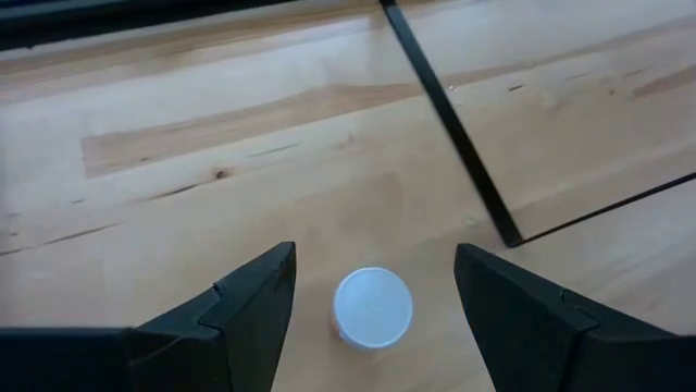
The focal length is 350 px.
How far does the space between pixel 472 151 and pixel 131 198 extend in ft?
0.638

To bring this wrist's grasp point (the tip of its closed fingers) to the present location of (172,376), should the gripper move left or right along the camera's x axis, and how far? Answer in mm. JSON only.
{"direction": "left", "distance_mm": 32}

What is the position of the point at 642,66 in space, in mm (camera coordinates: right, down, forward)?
(217, -98, 259)

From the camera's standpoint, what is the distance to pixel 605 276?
0.199 meters

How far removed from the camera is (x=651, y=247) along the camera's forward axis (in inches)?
8.21

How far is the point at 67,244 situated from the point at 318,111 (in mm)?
147

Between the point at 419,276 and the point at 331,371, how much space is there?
0.212 feet

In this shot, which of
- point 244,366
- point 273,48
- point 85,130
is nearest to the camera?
point 244,366

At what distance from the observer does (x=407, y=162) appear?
0.208 m

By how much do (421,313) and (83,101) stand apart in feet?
0.720

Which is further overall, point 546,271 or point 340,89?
point 340,89

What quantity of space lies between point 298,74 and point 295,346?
6.21 inches

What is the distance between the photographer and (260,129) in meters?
0.204

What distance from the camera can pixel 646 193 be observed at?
22.2cm

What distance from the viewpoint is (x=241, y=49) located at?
222 millimetres

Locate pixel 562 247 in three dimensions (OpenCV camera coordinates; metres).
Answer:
(0.122, 0.028, 0.201)

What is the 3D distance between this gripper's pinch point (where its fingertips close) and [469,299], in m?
0.027

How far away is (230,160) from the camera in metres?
0.195

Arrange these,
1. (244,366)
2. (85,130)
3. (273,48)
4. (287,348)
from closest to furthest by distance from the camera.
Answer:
(244,366)
(287,348)
(85,130)
(273,48)

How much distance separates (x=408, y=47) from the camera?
0.785ft

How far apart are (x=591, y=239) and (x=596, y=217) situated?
1.5 centimetres

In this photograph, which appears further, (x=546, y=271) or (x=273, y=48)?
(x=273, y=48)

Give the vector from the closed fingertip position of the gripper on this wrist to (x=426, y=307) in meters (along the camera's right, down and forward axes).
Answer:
(0.029, 0.037, 0.072)

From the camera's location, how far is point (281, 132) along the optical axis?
0.673ft

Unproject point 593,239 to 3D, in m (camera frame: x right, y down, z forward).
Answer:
(0.143, 0.024, 0.206)

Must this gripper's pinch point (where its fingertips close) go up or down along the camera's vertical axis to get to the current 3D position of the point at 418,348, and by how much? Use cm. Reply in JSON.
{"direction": "down", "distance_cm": 5.5}

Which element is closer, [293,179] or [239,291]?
[239,291]
